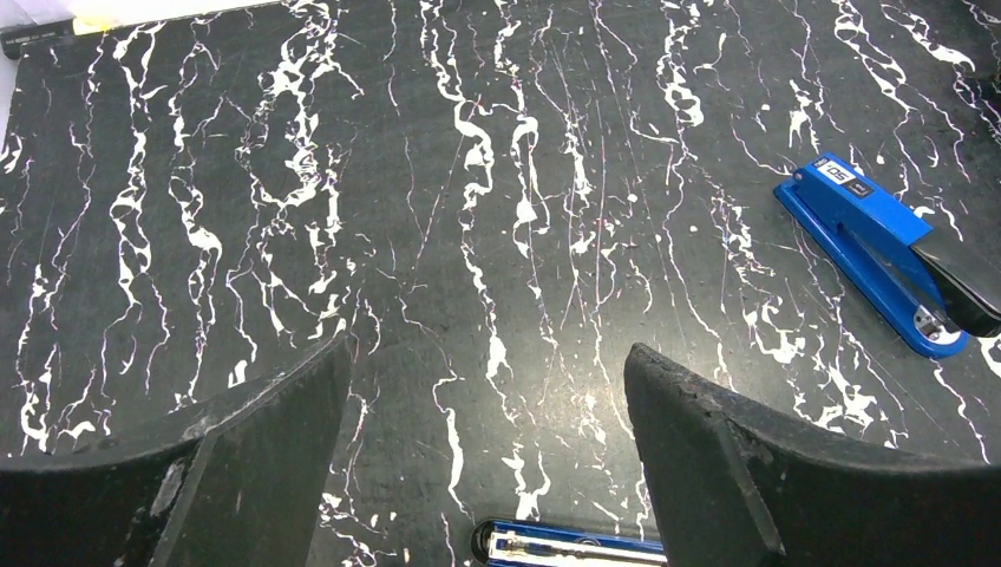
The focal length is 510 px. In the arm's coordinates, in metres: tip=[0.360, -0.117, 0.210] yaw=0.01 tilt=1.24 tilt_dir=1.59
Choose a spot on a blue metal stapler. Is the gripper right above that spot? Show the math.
Blue metal stapler: at (926, 280)
Where the gripper would land: (498, 421)
Error right in the image: about 0.259 m
Error up in the image: about 0.075 m
Image right, in the arm's axes = (cos(yaw), sin(yaw)) = (cos(0.01), sin(0.01)) = (1.000, 0.010)
Image up, in the arm's axes = (-sin(yaw), cos(yaw)) = (-0.010, 1.000)
Move = error right * image right + error up * image up = 0.259 * (1.000, 0.010) + 0.075 * (-0.010, 1.000) = (0.258, 0.078) m
Goal = tip + move = (0.360, -0.117) + (0.258, 0.078) = (0.618, -0.039) m
Distance to move = sqrt(0.258^2 + 0.078^2) = 0.270 m
Lined up (within 0.02 m)? 0.270 >= 0.02, so no
